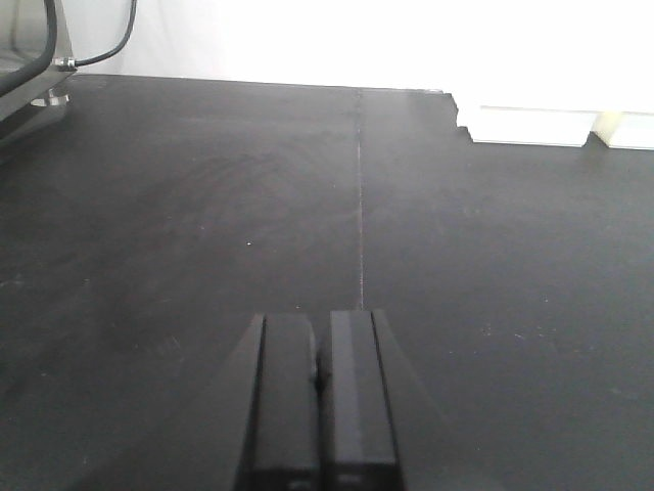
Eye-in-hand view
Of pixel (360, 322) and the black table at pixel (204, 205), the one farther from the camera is the black table at pixel (204, 205).
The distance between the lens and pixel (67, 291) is 356 millimetres.
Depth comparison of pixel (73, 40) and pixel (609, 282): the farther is pixel (73, 40).
